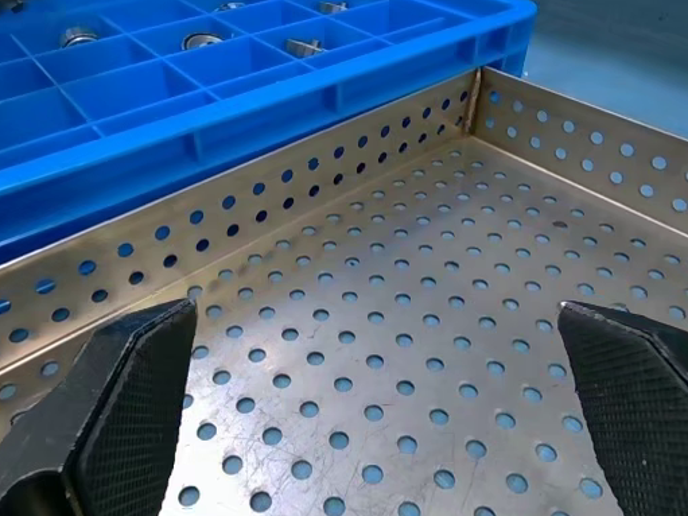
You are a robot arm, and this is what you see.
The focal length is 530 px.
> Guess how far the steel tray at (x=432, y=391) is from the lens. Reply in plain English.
The camera is 186 mm from the steel tray at (x=432, y=391).
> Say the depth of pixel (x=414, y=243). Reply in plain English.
It's about 245 mm away.
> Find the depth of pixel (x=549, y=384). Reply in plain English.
Around 188 mm.
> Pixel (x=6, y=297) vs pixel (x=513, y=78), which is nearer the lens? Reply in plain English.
That's pixel (x=6, y=297).
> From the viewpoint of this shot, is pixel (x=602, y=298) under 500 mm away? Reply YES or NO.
YES
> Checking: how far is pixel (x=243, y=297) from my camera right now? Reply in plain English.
Maybe 219 mm.
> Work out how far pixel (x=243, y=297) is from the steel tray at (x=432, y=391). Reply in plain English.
Estimated: 86 mm.
